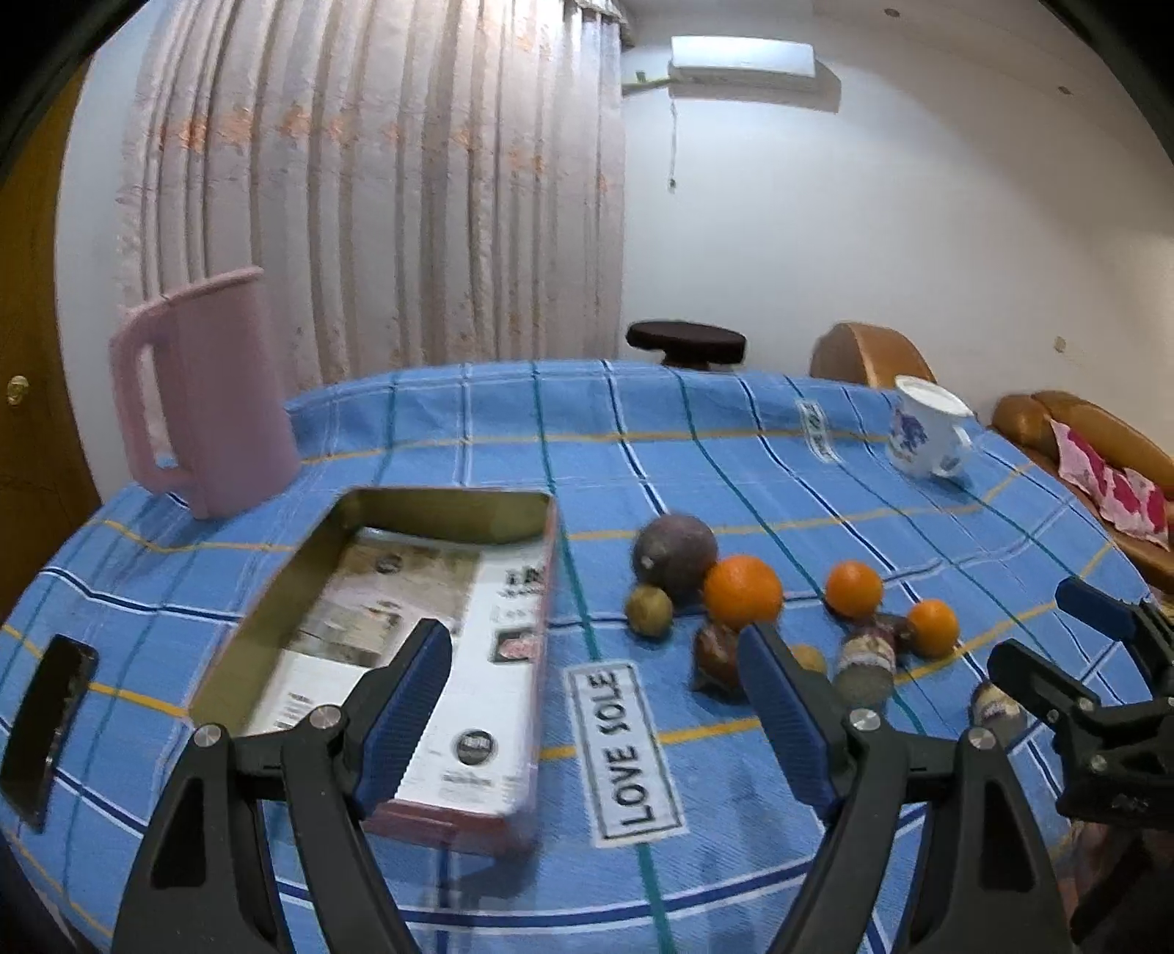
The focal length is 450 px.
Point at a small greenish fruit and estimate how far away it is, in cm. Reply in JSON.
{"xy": [648, 609], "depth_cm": 22.9}
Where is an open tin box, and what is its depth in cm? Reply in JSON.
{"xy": [439, 514], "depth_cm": 28.7}
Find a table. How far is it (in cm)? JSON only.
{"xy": [478, 410], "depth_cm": 44.8}
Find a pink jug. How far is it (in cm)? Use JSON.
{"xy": [209, 396], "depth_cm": 27.2}
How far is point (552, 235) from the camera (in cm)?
181.7
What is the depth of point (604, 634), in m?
0.238
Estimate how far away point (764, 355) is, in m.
2.432
